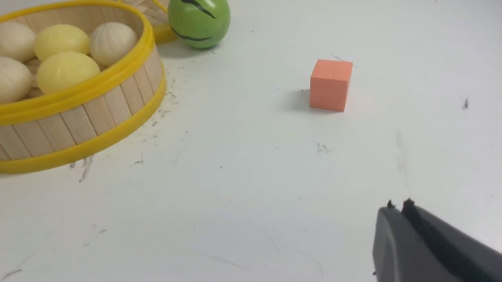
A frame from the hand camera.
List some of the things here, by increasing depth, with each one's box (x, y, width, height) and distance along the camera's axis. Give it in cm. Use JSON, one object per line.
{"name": "yellow bamboo steamer basket", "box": [0, 0, 167, 174], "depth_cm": 30.7}
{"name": "yellow bun", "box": [36, 52, 64, 42], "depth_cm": 32.5}
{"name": "orange cube", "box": [310, 60, 43, 52], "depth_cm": 32.7}
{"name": "yellow bun", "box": [34, 24, 55, 37], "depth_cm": 36.9}

